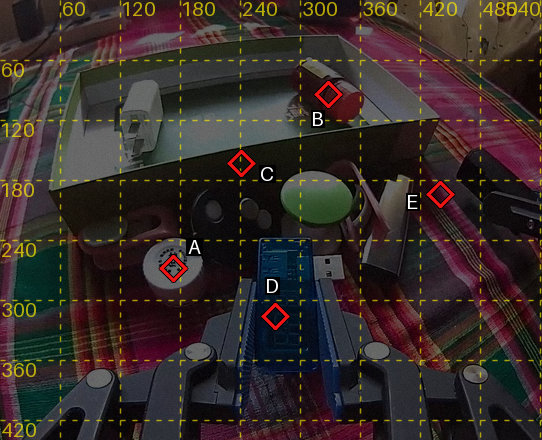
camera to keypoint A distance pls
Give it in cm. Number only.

13.3

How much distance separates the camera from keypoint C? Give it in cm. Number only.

16.3

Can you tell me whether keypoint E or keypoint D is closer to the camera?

keypoint D

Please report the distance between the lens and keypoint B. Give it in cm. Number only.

21.9

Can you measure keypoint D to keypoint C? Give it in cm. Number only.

8.2

